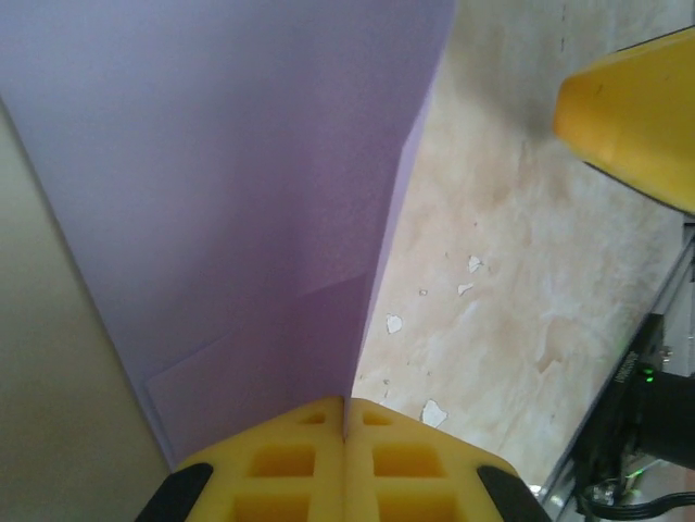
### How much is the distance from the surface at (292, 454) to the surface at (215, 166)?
Approximately 55 millimeters.

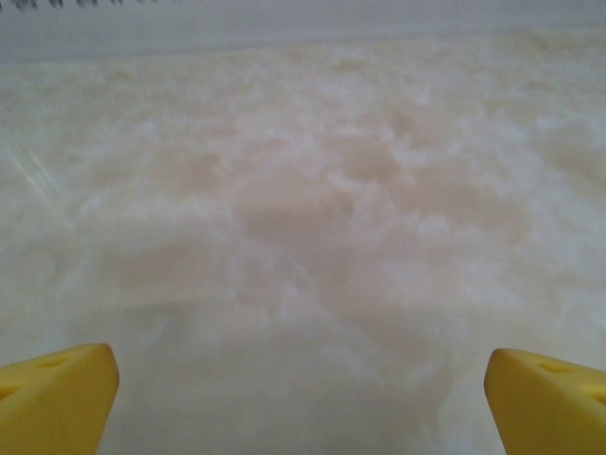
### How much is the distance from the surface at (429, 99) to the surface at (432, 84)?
Approximately 25 millimeters.

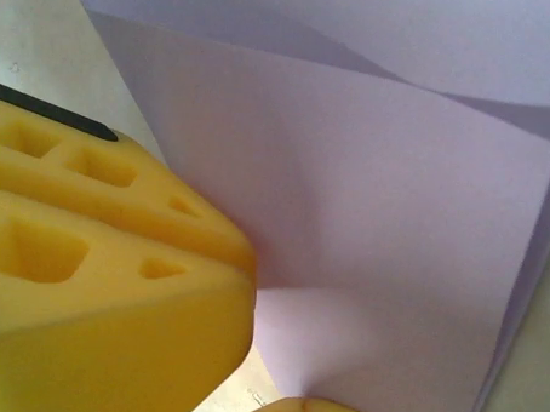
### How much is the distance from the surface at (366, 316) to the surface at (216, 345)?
Approximately 26 millimeters.

